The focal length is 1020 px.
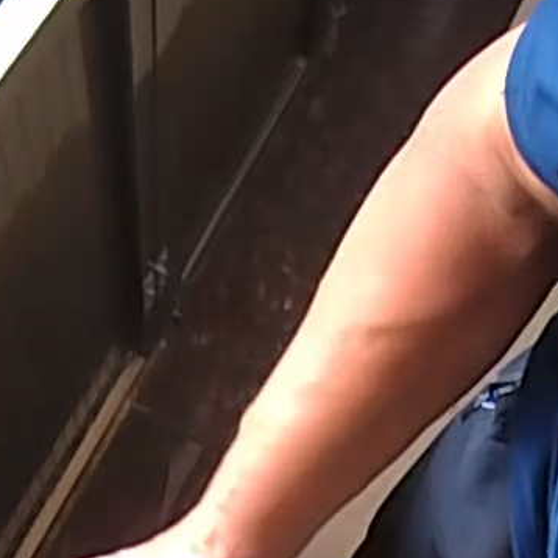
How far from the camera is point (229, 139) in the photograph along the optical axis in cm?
163.4

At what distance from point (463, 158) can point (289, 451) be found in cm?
14.8

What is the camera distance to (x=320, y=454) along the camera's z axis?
1.514ft

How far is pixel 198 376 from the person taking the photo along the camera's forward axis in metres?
1.427

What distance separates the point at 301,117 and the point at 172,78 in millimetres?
206

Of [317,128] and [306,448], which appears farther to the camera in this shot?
[317,128]

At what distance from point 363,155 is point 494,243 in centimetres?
128.6

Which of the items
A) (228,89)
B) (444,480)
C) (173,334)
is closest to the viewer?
(444,480)

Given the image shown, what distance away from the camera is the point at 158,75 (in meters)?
1.524

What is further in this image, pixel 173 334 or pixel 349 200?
pixel 349 200

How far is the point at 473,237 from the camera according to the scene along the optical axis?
427 mm

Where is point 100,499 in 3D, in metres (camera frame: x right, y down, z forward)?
(-0.258, 0.319, 1.448)

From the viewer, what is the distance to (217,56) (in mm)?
1552

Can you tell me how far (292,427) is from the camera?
457 millimetres

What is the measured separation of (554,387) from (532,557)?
81mm

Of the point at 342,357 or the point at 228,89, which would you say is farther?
the point at 228,89

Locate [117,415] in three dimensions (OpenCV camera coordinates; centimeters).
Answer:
(-21.6, 18.2, 134.3)

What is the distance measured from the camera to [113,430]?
1339 millimetres

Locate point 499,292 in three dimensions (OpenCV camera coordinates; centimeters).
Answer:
(9.2, 0.6, 44.3)

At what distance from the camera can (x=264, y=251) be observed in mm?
1505

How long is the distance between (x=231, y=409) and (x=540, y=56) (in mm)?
1127

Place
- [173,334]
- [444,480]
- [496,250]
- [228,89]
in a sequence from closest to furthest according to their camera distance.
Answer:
[496,250] → [444,480] → [173,334] → [228,89]

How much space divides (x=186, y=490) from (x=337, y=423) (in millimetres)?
1103
